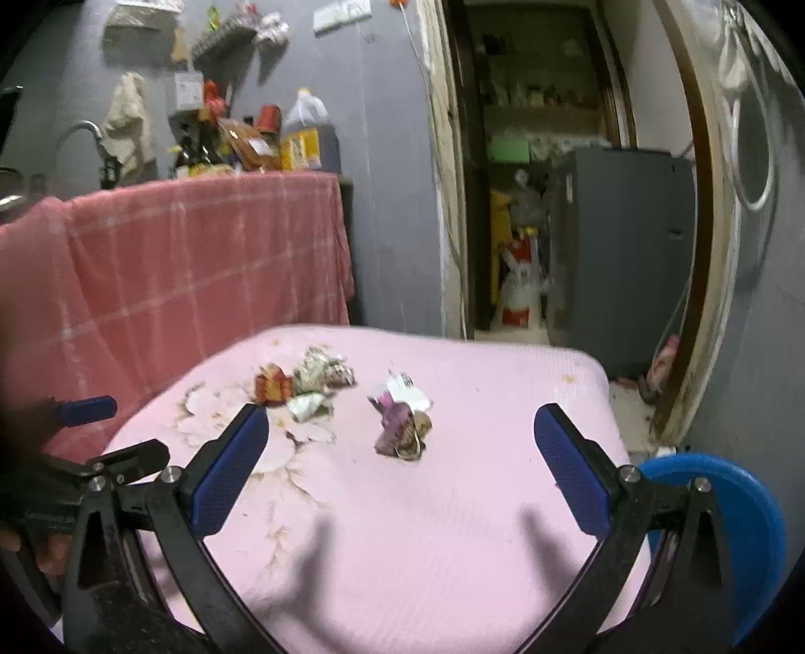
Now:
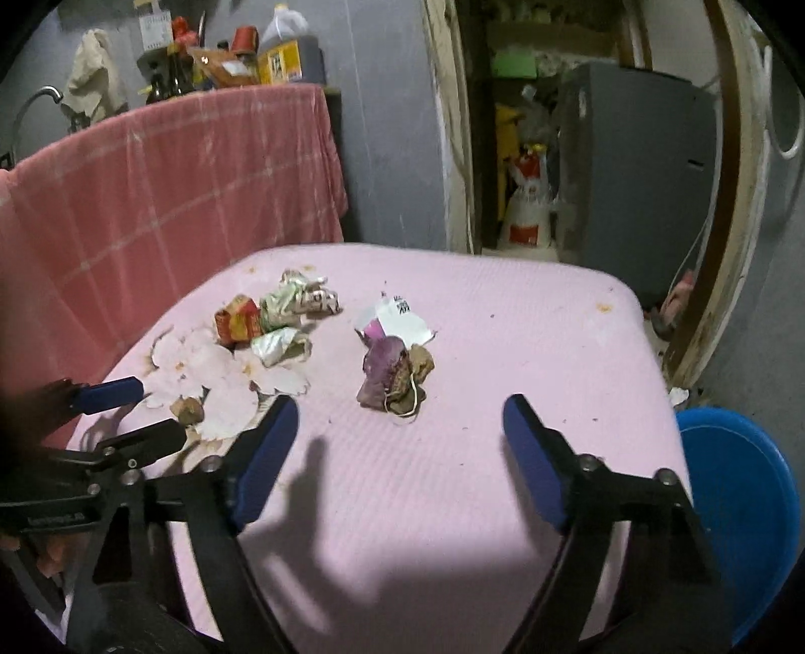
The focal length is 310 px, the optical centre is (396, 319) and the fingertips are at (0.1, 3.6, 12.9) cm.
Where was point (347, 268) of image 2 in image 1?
[362, 349]
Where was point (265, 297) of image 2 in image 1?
[298, 368]
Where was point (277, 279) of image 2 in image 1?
[301, 353]
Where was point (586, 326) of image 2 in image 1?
[555, 393]
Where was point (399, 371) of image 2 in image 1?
[408, 427]
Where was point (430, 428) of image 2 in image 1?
[431, 469]
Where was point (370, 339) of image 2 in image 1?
[382, 405]
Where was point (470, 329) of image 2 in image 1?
[461, 399]
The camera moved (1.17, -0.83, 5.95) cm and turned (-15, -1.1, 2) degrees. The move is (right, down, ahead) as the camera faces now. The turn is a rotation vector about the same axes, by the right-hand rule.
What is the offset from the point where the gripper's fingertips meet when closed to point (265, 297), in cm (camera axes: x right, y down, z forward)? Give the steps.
Same point in image 1: (298, 368)
Lens distortion: too large to triangulate
Depth by eye ≈ 20.2 cm
Right of the camera ≈ -9.1 cm
Down from the camera ≈ -1.5 cm
From the fingertips = (right, down, depth) - fingertips = (-9.1, -1.5, 20.2) - (0.1, 3.6, 12.9) = (-9.2, -5.1, 7.3) cm
Is that point where the fingertips would close? no
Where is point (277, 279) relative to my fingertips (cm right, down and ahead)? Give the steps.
Same point in image 1: (301, 353)
Lens distortion: too large to triangulate
Depth by eye ≈ 29.4 cm
Right of the camera ≈ -12.0 cm
Down from the camera ≈ -4.0 cm
From the fingertips = (right, down, depth) - fingertips = (-12.0, -4.0, 29.4) - (0.1, 3.6, 12.9) = (-12.1, -7.6, 16.5) cm
Is that point where the fingertips would close? no
